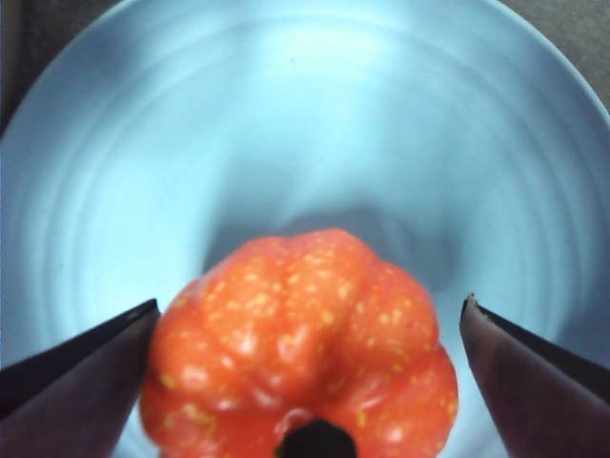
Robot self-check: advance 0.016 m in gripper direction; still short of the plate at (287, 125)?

yep

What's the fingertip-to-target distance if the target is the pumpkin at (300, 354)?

0.041 m

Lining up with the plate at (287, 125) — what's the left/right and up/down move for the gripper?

0.008 m to the left, then 0.052 m up

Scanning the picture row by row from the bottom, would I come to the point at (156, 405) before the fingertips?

yep

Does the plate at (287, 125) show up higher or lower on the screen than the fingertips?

higher

